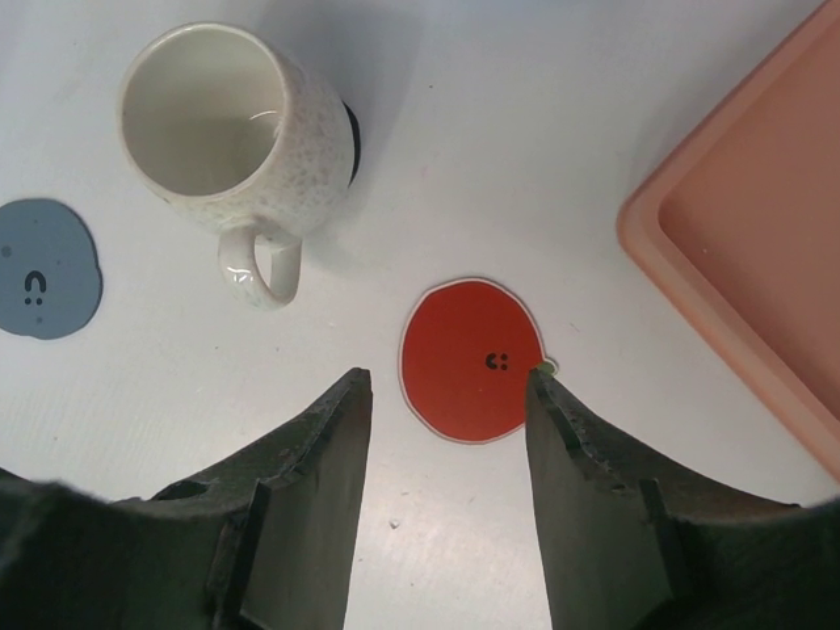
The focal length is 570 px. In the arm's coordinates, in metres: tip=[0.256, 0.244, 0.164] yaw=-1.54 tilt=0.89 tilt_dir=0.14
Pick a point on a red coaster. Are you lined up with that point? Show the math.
Red coaster: at (471, 348)
Where the gripper would land if it went straight down: (490, 345)
Gap right in the image ≈ -0.010 m
Gap up in the image ≈ -0.002 m
Image right, in the arm's axes = (cos(yaw), sin(yaw)) = (cos(-1.54), sin(-1.54)) = (0.031, -1.000)
Image up, in the arm's axes = (-sin(yaw), cos(yaw)) = (1.000, 0.031)
Move = gap right × image right + gap up × image up = -0.010 × (0.031, -1.000) + (-0.002) × (1.000, 0.031) = (-0.002, 0.010) m
Target = tip + move = (0.256, 0.244) + (-0.002, 0.010) = (0.254, 0.254) m
Distance to move = √((-0.002)² + 0.010²) = 0.010 m
Lined up (within 0.02 m)? 0.010 < 0.02, so yes
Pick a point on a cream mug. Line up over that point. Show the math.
Cream mug: at (235, 124)
Where the gripper would land if it went straight down: (490, 345)
Gap right in the image ≈ -0.136 m
Gap up in the image ≈ 0.119 m
Image right, in the arm's axes = (cos(yaw), sin(yaw)) = (cos(-1.54), sin(-1.54)) = (0.031, -1.000)
Image up, in the arm's axes = (-sin(yaw), cos(yaw)) = (1.000, 0.031)
Move = gap right × image right + gap up × image up = -0.136 × (0.031, -1.000) + 0.119 × (1.000, 0.031) = (0.115, 0.140) m
Target = tip + move = (0.256, 0.244) + (0.115, 0.140) = (0.371, 0.384) m
Distance to move = √(0.115² + 0.140²) = 0.181 m
Lined up already (within 0.02 m)? 0.181 ≥ 0.02, so no
